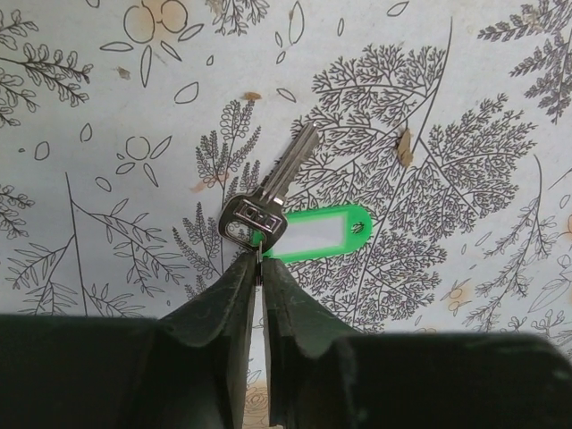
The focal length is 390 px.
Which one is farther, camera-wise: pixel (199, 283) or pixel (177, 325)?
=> pixel (199, 283)
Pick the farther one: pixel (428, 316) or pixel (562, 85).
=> pixel (428, 316)
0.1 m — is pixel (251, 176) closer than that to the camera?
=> No
